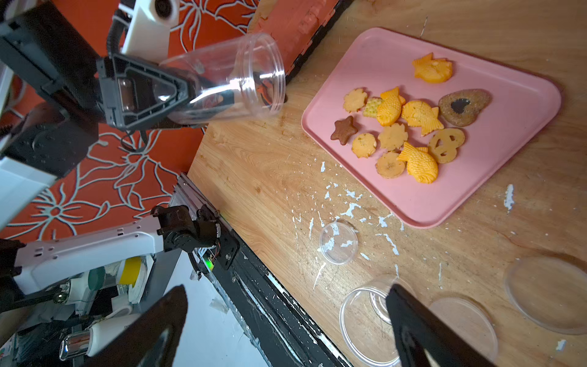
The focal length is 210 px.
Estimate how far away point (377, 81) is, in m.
0.372
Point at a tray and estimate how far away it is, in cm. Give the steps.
Location: (376, 66)
Edge pixels: (355, 39), (496, 170)
Span in pixels = √((496 − 355)² + (170 − 39)²) = 192 px
Actual span ≈ 31.9 cm
Depth = focal length × actual span ÷ span in pixels = 210 × 31.9 ÷ 192 = 34.9 cm
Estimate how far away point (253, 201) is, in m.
0.501
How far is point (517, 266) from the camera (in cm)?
23.0
